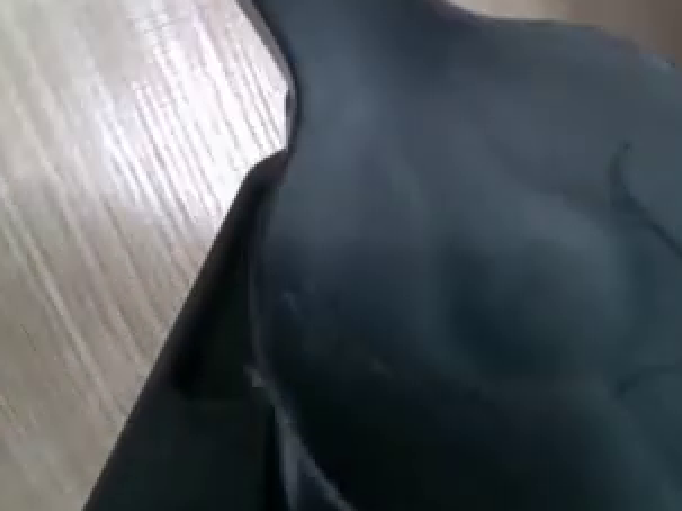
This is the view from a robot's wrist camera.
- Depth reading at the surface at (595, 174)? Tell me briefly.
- Around 2.5 inches.
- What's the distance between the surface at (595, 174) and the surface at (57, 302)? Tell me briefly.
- They're about 7.1 inches apart.
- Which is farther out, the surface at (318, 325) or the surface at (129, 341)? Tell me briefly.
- the surface at (129, 341)
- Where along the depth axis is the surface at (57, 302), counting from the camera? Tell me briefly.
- Around 8.4 inches.
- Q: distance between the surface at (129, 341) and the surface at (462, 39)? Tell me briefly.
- Estimated: 6.8 inches.
